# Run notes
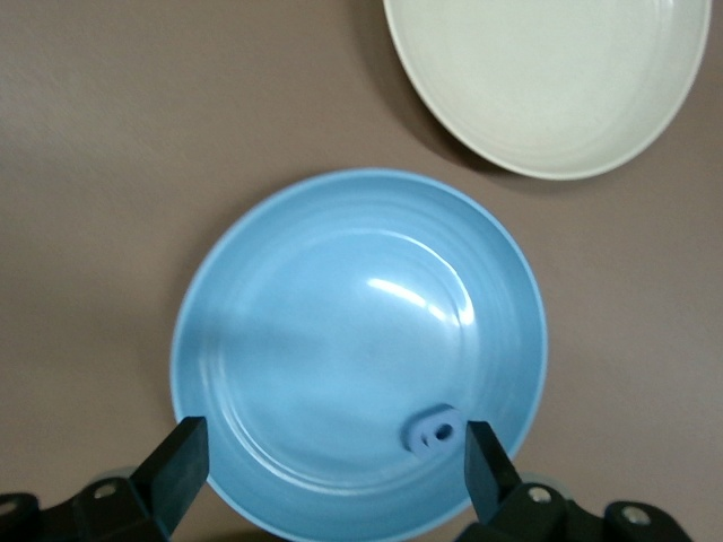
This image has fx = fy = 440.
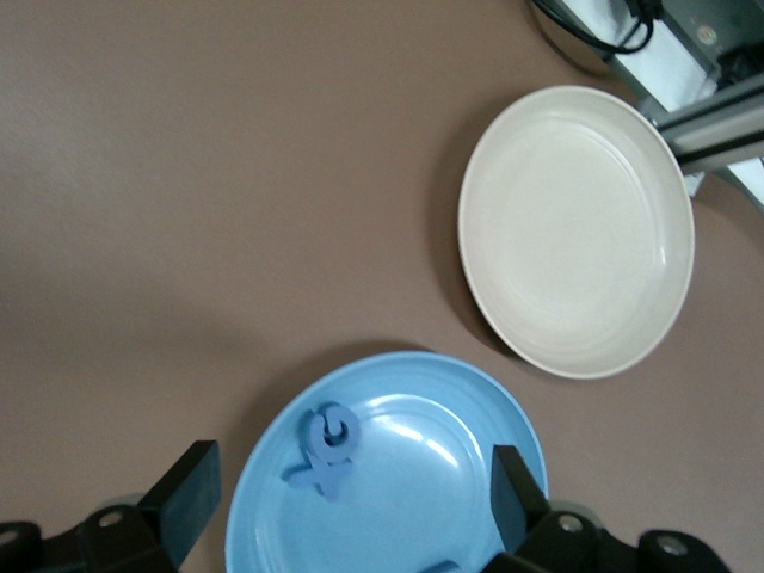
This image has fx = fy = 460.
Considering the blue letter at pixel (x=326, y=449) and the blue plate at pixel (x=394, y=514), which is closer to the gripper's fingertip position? the blue letter
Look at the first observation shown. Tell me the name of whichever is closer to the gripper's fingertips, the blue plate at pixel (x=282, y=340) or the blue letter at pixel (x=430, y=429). the blue plate
